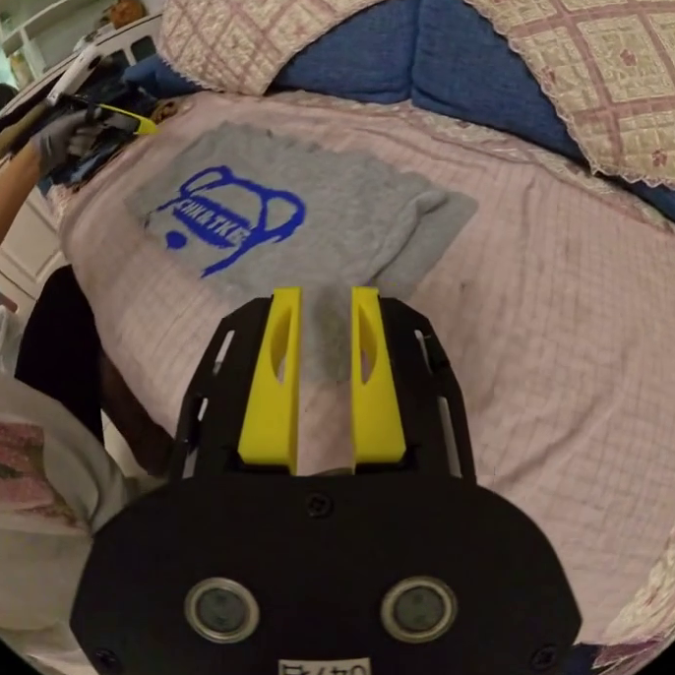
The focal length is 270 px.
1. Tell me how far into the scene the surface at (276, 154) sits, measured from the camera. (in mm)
409
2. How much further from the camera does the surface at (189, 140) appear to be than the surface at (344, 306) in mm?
204
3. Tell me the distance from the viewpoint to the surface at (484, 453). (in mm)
217
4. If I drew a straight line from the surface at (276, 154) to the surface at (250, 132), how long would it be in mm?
141
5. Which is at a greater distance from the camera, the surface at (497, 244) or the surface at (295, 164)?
surface at (295, 164)
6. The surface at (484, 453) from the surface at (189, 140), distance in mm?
795
